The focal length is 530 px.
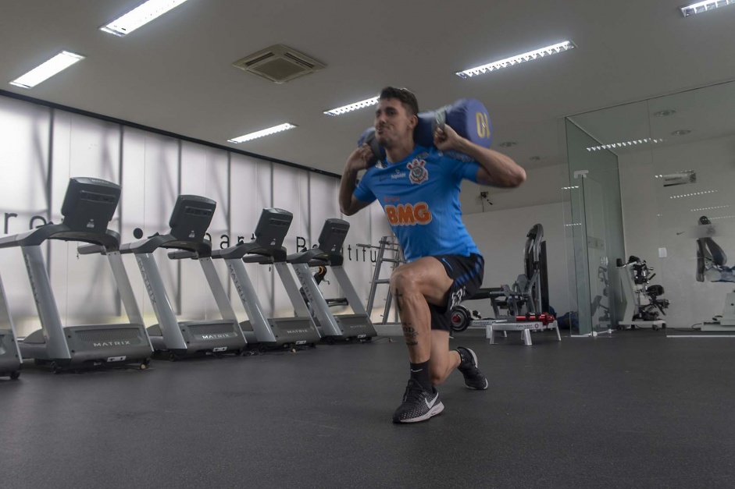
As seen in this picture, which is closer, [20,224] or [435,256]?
[435,256]

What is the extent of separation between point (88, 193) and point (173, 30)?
1.75 meters

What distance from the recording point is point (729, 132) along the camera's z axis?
729 cm

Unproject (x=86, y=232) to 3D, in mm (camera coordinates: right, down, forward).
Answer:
(-2287, -95, 4293)

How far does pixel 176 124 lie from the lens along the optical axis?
7.14 metres

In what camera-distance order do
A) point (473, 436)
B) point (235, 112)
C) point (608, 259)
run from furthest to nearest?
point (608, 259)
point (235, 112)
point (473, 436)

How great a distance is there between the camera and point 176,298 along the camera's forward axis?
7250 millimetres

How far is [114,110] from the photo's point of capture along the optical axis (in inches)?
259

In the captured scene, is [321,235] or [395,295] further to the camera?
[321,235]

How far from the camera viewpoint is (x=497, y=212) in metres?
11.2

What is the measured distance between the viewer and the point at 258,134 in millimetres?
7703

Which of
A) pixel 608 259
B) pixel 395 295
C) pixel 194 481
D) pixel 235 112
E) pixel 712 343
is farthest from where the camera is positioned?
pixel 608 259

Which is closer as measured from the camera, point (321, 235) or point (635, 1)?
point (635, 1)

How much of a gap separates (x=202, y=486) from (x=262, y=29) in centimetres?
442

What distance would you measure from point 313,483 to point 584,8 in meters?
4.77

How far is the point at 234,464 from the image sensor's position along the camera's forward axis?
1.47 m

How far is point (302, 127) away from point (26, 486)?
6.50m

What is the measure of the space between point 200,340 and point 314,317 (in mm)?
2438

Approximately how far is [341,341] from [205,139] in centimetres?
362

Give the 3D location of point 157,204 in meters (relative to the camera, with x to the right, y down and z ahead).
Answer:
(-2.88, -0.55, 7.23)

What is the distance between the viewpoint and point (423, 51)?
5344 mm

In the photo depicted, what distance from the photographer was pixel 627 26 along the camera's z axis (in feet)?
16.3

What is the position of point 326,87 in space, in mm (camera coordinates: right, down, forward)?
(-481, -1824, 6133)
